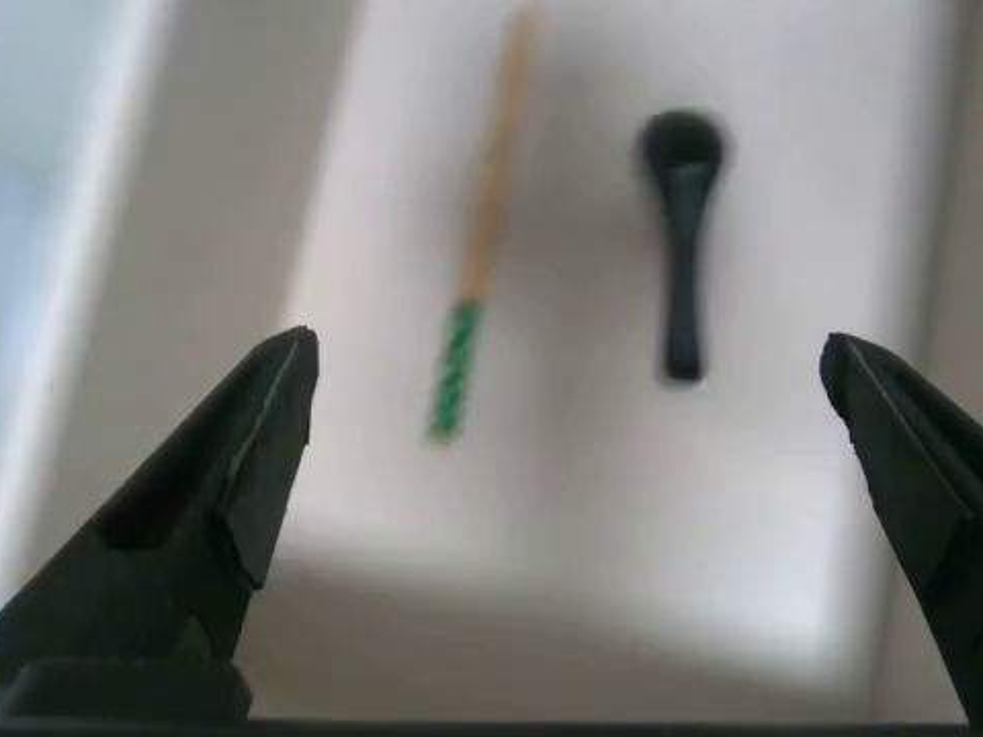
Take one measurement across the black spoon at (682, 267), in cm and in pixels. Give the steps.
Real size ≈ 14.3 cm
Opposite edges: (682, 111), (682, 381)
Size in the image = 381 - 111 = 270 px
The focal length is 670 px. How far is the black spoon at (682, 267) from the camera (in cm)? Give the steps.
Distance from the camera = focal length * real size / size in the image = 670 * 14.3 / 270 = 35.5 cm
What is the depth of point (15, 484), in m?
0.214
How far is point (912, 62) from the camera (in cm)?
35.8
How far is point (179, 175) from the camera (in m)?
0.257
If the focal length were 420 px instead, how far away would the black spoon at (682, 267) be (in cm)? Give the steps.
Distance from the camera = focal length * real size / size in the image = 420 * 14.3 / 270 = 22.2 cm
